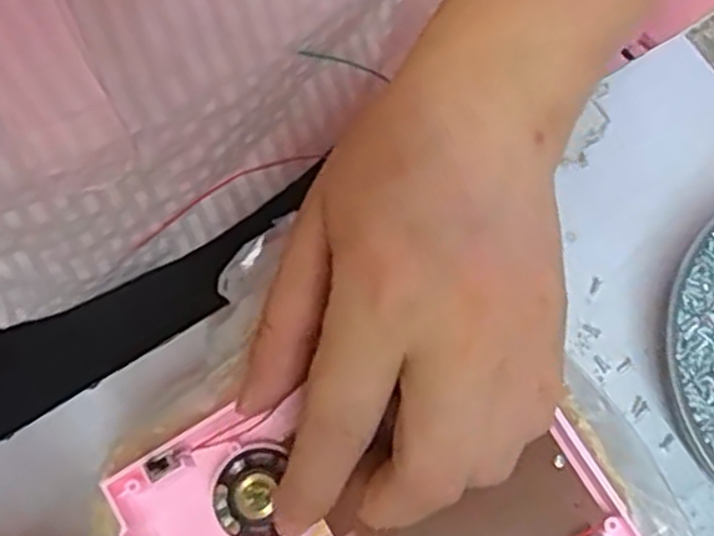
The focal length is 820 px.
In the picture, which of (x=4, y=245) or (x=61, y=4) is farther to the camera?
(x=4, y=245)

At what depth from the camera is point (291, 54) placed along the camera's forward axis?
258 millimetres

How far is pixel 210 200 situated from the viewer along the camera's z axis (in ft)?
1.074

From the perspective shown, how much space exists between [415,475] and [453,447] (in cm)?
1.2

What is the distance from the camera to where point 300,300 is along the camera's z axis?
246mm

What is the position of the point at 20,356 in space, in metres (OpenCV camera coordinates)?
(-0.369, 0.097, 0.953)

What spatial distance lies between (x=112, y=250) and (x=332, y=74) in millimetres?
102

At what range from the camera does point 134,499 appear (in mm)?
269

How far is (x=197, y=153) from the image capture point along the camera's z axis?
0.275 m

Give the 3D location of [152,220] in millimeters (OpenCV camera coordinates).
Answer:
(-72, -17, 301)

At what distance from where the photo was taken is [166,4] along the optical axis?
218 millimetres

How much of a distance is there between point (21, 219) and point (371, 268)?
0.119 metres

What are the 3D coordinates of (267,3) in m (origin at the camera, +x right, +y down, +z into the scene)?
(-0.025, -0.075, 0.235)

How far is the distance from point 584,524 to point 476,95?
134 millimetres

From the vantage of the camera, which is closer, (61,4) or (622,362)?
(61,4)

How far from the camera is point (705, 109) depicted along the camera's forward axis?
1.063 ft

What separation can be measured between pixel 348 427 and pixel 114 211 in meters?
0.118

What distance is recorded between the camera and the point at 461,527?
9.87 inches

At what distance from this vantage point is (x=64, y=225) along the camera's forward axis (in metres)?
0.276
